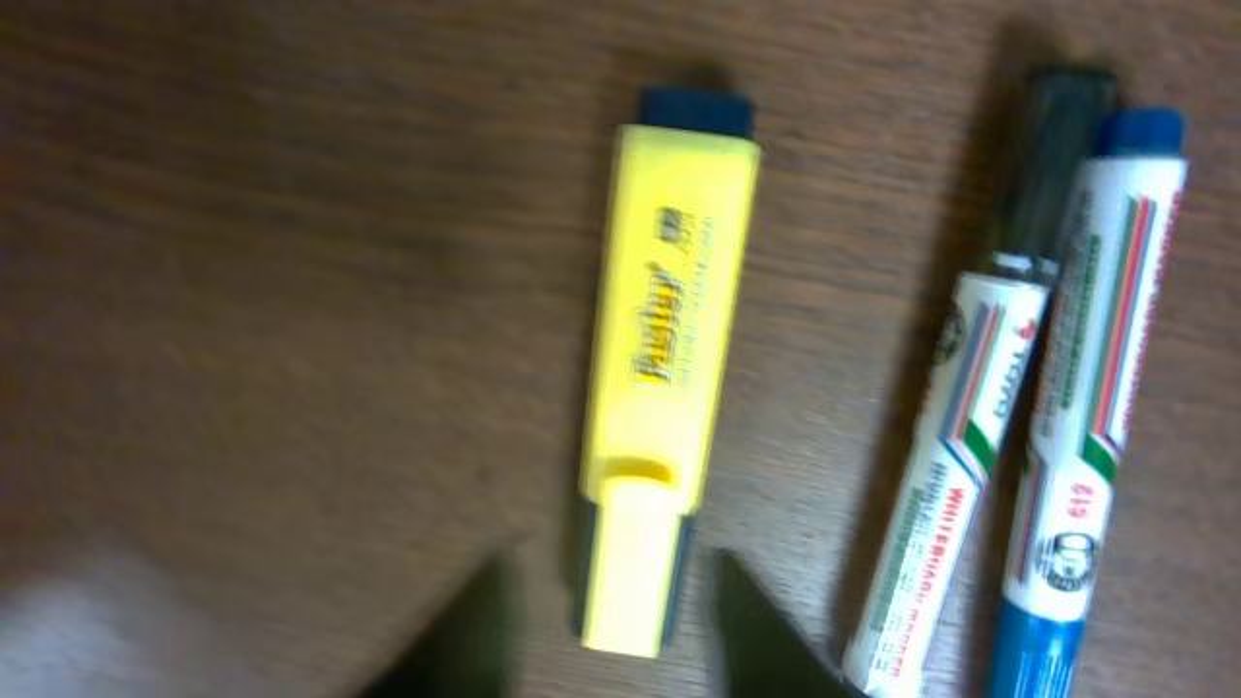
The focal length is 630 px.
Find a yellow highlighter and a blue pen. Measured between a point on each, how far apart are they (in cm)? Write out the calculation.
Yellow highlighter: pixel (687, 158), depth: about 11.6 cm
Blue pen: pixel (1131, 181), depth: about 11.2 cm
Gap across the image: about 8.0 cm
Depth gap = 11.6 - 11.2 = 0.4 cm
Distance = sqrt(gap across the image^2 + depth gap^2) = sqrt(8.0^2 + 0.4^2) = 8.0 cm
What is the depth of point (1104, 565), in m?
0.144
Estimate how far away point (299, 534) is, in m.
0.152
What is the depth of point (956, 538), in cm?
12.7
